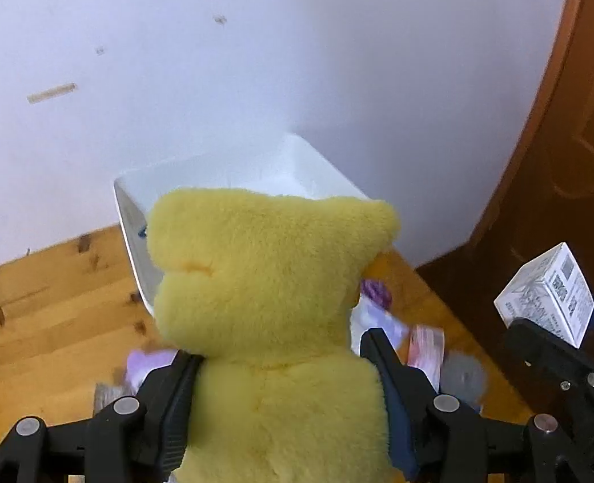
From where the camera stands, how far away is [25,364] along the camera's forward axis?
1.081 ft

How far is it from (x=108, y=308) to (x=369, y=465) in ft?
1.410

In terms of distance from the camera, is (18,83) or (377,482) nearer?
(377,482)

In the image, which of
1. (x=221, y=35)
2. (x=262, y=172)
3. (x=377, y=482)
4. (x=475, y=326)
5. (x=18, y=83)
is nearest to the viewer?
(x=377, y=482)

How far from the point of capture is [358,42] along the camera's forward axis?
0.494 m

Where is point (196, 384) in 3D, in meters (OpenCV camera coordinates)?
(-0.029, 0.041, 0.093)

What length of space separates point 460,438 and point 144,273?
0.373 meters

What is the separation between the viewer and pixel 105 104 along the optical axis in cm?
36.4

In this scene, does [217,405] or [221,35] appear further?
[221,35]

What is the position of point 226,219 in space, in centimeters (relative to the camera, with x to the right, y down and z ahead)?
(-2.0, -0.6, 9.7)

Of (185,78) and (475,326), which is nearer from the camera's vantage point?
(185,78)

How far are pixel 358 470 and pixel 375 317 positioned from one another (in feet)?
1.089

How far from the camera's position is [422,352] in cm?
38.3

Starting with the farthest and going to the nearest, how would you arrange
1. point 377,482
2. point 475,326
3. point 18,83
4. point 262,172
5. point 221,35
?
1. point 475,326
2. point 262,172
3. point 221,35
4. point 18,83
5. point 377,482

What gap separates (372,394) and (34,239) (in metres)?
0.537

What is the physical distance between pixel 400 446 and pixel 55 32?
460mm

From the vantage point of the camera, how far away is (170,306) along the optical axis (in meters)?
0.093

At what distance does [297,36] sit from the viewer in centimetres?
44.3

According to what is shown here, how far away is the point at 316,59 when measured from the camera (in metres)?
0.485

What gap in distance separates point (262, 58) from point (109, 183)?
0.277m

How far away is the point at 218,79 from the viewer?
428 mm

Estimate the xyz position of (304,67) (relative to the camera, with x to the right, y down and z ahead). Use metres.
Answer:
(0.013, -0.261, 0.484)

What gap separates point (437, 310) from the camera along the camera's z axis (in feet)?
1.545
